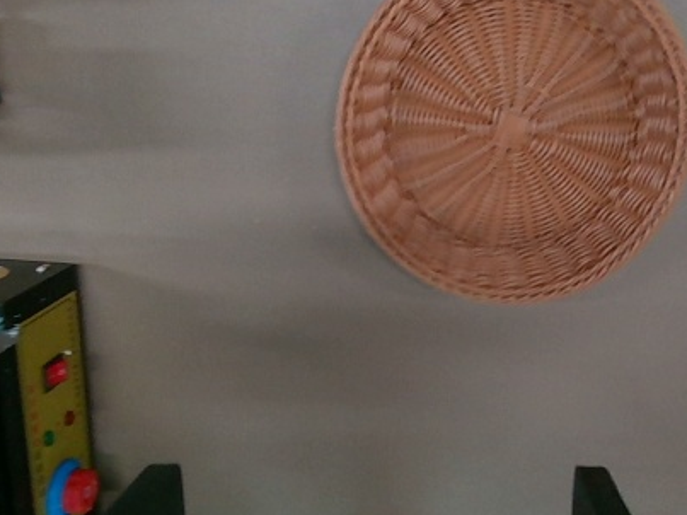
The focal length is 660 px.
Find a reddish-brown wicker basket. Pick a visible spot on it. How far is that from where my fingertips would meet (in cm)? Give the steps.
Where the fingertips would meet: pixel (383, 476), depth ≈ 16.3 cm
Reddish-brown wicker basket: pixel (517, 115), depth ≈ 58.3 cm
Ahead = object depth − fingertip depth = 58.3 − 16.3 = 42.0 cm
Right of the fingertips ≈ 8.7 cm
Down from the fingertips ≈ -18.4 cm
Distance = √(ahead² + right² + down²) = √(42.0² + 8.7² + (-18.4)²) = 46.7 cm
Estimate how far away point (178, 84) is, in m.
0.581
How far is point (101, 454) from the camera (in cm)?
68.2
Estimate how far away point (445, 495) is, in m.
0.698
